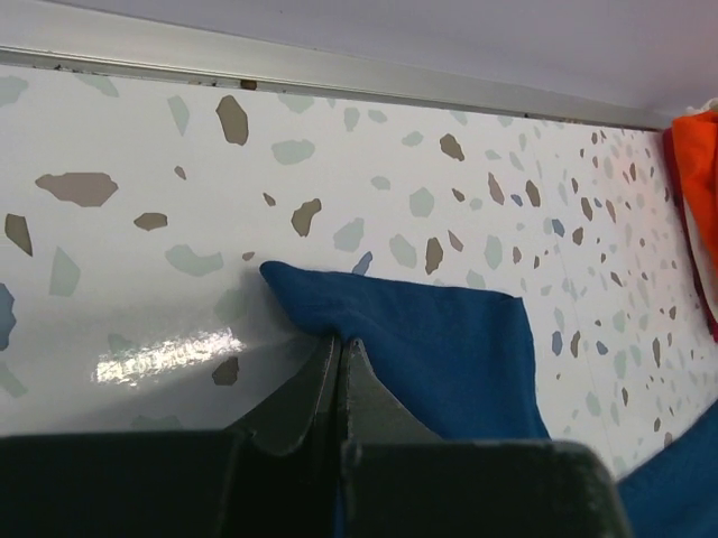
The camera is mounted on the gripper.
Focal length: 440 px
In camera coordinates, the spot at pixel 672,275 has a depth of 16.2 inches.
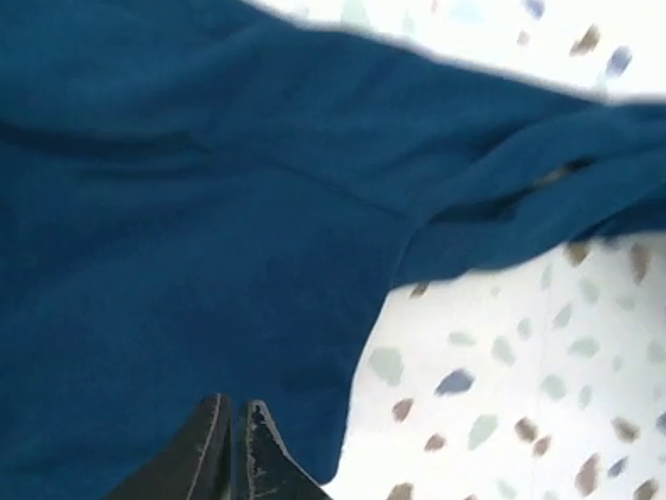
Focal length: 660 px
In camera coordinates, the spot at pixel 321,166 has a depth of 11.3 inches.
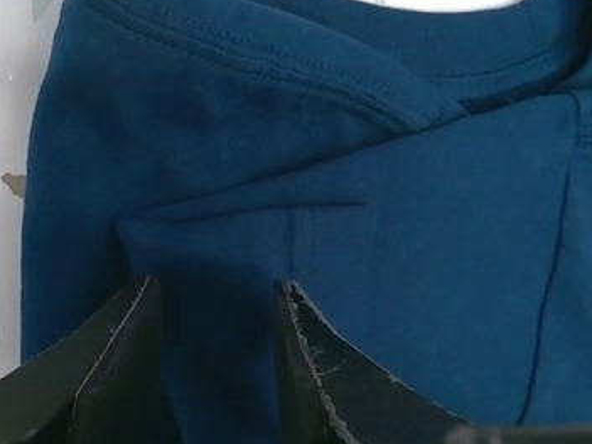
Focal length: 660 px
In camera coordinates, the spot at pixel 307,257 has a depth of 6.8 inches.
